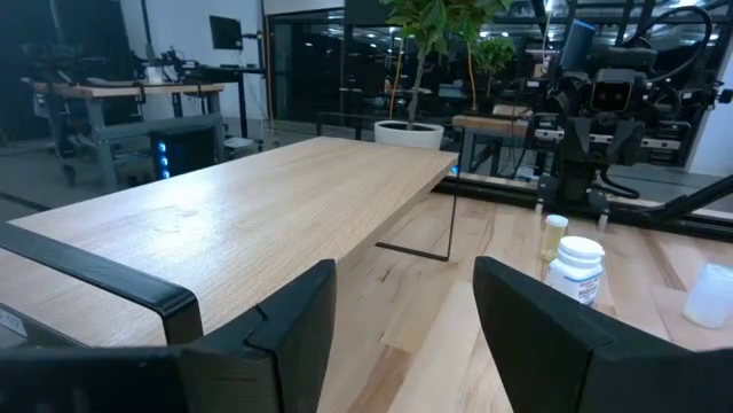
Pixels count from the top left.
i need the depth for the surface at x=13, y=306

14.5cm.

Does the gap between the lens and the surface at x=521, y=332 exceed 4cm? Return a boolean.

True

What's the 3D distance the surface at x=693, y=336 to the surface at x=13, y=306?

53.1cm.

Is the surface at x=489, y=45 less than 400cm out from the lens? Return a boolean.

True

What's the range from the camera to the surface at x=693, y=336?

37.4cm.

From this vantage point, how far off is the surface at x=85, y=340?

13.0cm.

